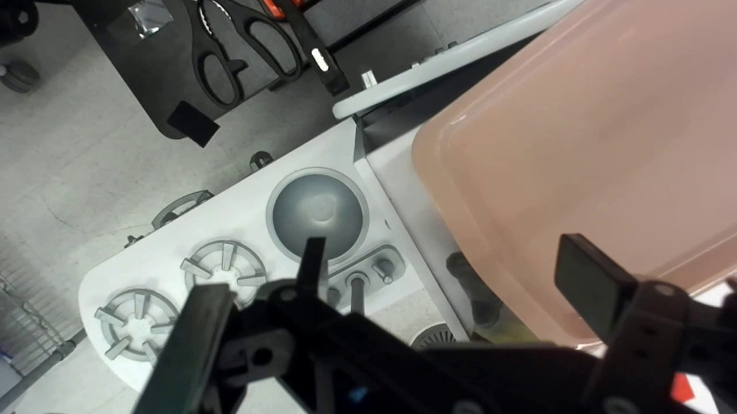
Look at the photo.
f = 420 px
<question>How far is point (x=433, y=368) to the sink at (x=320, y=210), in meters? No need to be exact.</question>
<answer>Approximately 0.61 m</answer>
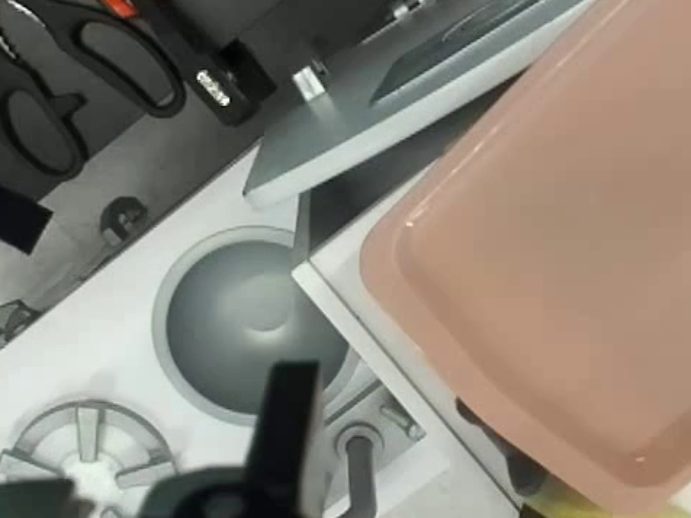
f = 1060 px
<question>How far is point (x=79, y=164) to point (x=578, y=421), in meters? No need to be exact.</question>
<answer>Approximately 0.29 m</answer>
